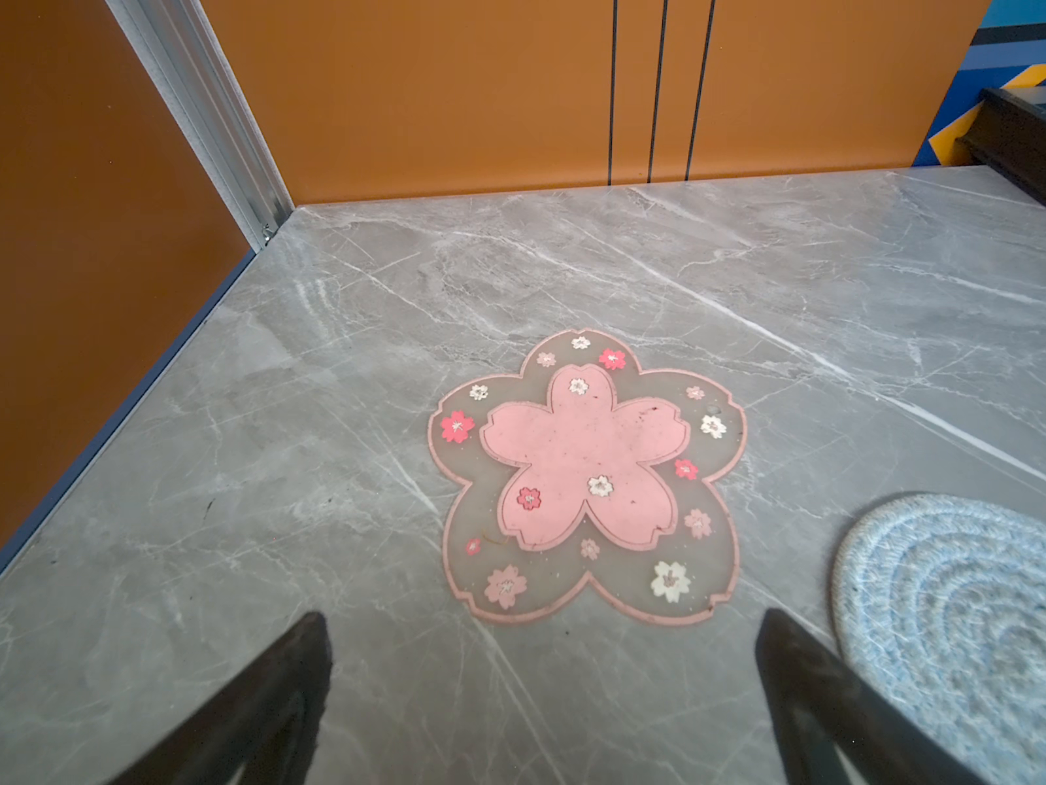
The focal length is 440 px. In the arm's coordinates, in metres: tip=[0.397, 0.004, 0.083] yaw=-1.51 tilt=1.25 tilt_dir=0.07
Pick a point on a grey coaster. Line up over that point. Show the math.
Grey coaster: at (988, 628)
Going straight down, the gripper lands at: (558, 707)
Offset right in the picture ≈ 0.147 m
Offset up in the picture ≈ 0.018 m
Picture right, in the arm's axes = (cos(yaw), sin(yaw)) = (cos(-1.51), sin(-1.51)) = (0.061, -0.998)
Picture up, in the arm's axes = (-sin(yaw), cos(yaw)) = (0.998, 0.061)
Move = offset right · picture right + offset up · picture up = 0.147 · (0.061, -0.998) + 0.018 · (0.998, 0.061) = (0.027, -0.146) m
Target = tip + move = (0.397, 0.004) + (0.027, -0.146) = (0.424, -0.142) m
Length of the move = √(0.027² + (-0.146)²) = 0.148 m
Already lined up (within 0.02 m)? 0.148 ≥ 0.02, so no
